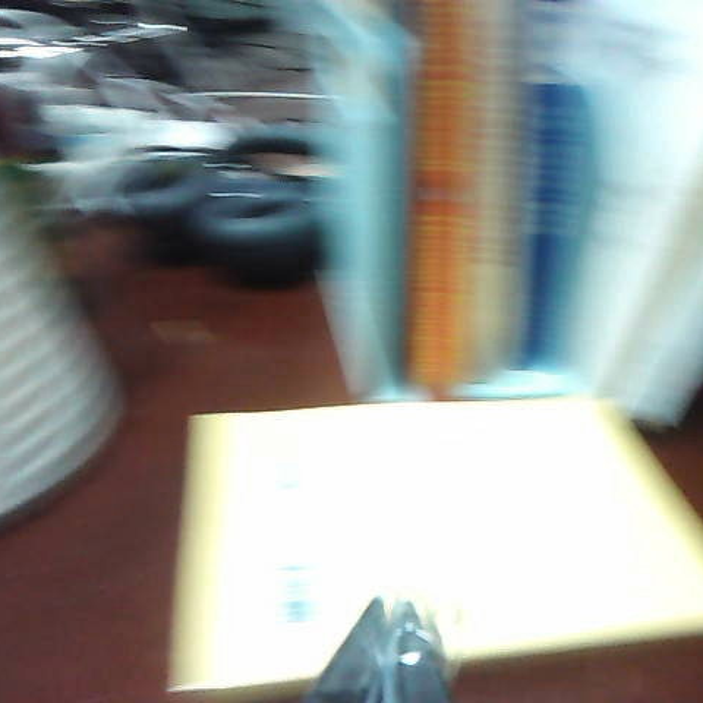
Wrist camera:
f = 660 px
1. Need to know how long the pale-yellow paperback @ (440, 544) is before moving on. [centimetres]
Tip to tip, the pale-yellow paperback @ (440, 544) measures about 20.9 cm.
2. What's the distance from my viewpoint to the pale-yellow paperback @ (440, 544), in centimetres?
Measured from the camera, the pale-yellow paperback @ (440, 544) is 25.5 cm away.
